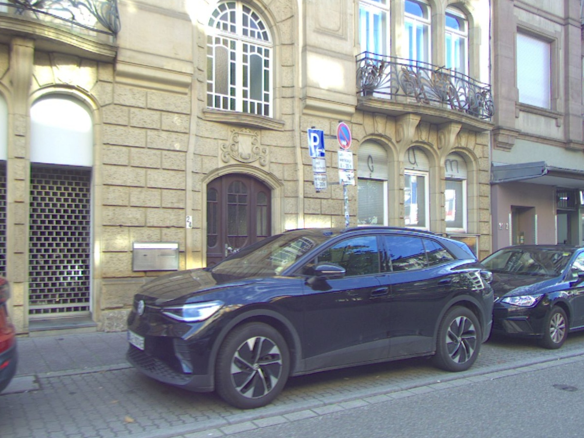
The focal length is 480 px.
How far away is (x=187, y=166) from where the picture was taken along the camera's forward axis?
8.15 meters

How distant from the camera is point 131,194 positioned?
7554mm

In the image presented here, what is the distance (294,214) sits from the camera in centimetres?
949

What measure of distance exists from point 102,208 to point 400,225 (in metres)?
6.72

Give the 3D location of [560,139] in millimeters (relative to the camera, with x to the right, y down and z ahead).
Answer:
(7753, -2218, 15220)

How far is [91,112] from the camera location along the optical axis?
7.38m

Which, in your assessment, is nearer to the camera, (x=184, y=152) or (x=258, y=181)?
(x=184, y=152)

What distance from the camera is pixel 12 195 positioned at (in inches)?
255

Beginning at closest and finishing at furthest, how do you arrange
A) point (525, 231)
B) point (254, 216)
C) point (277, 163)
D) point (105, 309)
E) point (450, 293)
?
point (450, 293) → point (105, 309) → point (277, 163) → point (254, 216) → point (525, 231)

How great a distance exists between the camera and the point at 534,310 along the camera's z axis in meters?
7.21

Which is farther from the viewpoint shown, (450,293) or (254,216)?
(254,216)

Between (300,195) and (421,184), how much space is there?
13.2 feet

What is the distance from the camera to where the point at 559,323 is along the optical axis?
292 inches

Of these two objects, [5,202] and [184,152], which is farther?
[184,152]

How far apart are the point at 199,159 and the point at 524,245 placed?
10.0 meters

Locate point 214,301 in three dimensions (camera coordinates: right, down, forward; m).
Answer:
(-0.69, 0.69, 4.15)

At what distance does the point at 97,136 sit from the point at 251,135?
116 inches

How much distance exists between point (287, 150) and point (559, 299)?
5.07 meters

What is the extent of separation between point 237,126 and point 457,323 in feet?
16.7

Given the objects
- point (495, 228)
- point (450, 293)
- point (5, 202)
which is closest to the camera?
point (450, 293)

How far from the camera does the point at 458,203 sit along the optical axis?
13.1m

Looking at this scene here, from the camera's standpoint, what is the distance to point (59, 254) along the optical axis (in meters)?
9.01

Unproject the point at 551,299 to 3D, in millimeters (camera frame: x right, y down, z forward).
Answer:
(3767, 1140, 7576)
